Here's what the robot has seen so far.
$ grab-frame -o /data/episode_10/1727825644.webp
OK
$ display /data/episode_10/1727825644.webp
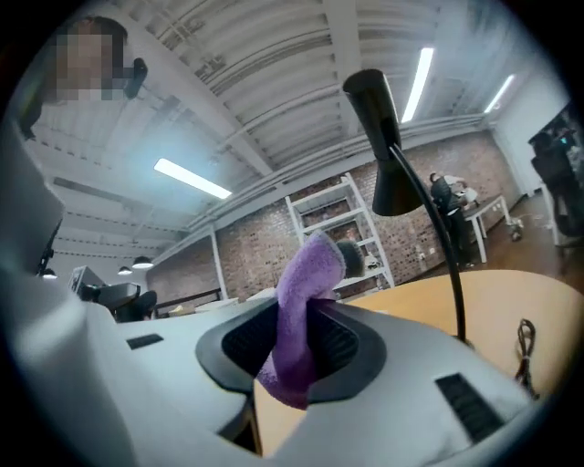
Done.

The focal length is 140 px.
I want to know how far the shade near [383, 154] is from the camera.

0.6 feet

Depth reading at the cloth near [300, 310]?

0.3 feet

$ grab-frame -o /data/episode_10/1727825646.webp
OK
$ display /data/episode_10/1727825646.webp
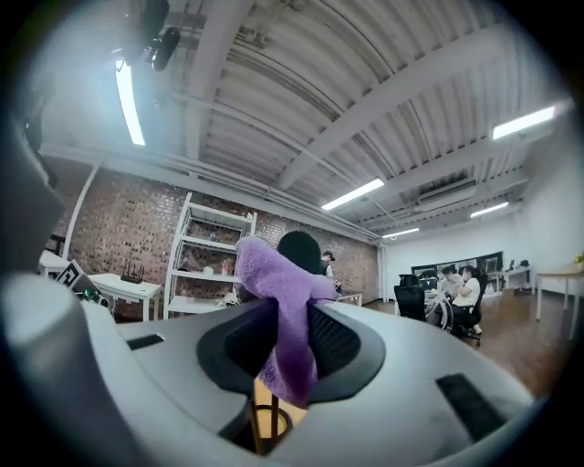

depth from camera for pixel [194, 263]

6.1 feet

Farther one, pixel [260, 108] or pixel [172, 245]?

Pixel [172, 245]

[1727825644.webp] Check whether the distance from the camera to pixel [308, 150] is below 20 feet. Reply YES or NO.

YES

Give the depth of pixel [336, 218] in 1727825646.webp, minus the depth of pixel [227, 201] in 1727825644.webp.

2.6 feet

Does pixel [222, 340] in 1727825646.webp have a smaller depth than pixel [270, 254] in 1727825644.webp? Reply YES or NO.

YES

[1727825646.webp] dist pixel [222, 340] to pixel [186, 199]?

6.4 feet

